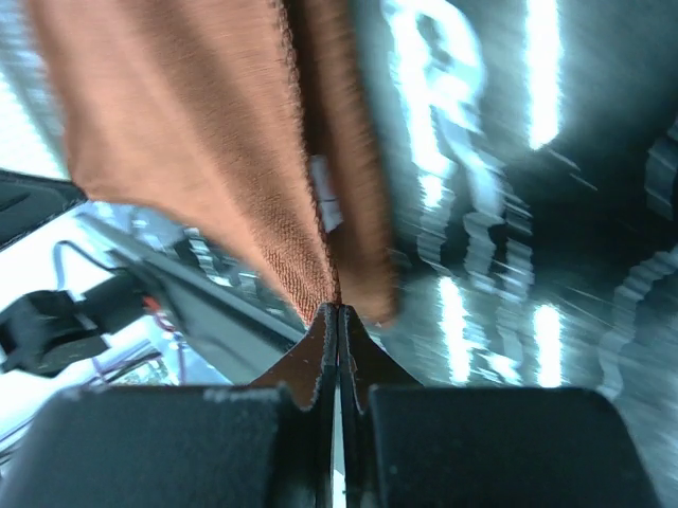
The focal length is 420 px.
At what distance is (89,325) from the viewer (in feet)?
1.499

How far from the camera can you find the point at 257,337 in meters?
0.302

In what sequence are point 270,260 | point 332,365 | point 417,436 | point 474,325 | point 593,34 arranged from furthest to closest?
point 270,260 → point 474,325 → point 332,365 → point 593,34 → point 417,436

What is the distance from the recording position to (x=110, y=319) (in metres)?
0.476

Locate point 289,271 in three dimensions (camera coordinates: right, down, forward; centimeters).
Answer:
(-2.2, 0.5, 17.5)

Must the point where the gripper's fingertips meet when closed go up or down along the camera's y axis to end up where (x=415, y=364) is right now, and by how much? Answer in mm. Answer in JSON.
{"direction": "down", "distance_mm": 24}

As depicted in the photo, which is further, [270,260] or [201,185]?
[201,185]

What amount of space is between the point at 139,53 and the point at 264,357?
21.2 centimetres

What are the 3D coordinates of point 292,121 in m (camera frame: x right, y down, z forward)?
(-0.017, -0.045, 0.137)

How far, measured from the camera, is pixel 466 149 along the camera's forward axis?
0.099 m

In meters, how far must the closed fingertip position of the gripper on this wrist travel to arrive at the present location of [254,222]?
0.057

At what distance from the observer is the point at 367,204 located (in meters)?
0.133

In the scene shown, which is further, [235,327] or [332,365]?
[235,327]

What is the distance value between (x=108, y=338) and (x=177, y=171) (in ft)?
1.150

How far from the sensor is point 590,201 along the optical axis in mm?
85

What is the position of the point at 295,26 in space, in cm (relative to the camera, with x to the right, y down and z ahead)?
(-1.3, -6.5, 11.5)

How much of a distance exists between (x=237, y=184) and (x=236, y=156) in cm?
1.2

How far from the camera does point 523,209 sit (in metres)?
0.096

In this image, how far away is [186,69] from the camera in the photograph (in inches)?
6.52

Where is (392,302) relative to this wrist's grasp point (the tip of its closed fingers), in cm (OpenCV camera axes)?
(2.0, -0.3, 0.5)

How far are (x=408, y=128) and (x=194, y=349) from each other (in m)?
0.473

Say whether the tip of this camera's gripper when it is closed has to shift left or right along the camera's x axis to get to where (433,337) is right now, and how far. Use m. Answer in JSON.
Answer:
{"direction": "right", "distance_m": 0.034}

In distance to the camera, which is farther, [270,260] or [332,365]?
[270,260]

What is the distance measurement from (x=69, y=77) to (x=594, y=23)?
29.5cm

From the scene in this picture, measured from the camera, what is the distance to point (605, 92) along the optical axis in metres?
0.073

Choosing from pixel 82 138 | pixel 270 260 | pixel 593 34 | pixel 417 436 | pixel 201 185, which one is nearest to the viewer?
pixel 417 436

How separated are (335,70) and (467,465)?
0.351 feet
